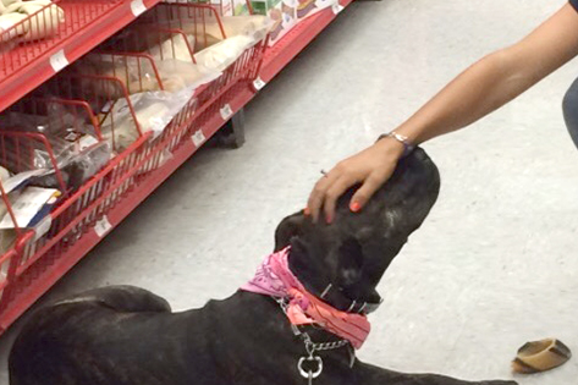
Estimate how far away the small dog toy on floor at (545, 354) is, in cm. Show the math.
Endpoints: (511, 364), (571, 353)
True span ~ 12.0 cm
Span in pixels = sqrt((571 - 511)**2 + (364 - 353)**2) = 61 px
Focal length ~ 1280 px
Depth = focal length * true span / span in pixels = 1280 * 12.0 / 61 = 251.8 cm
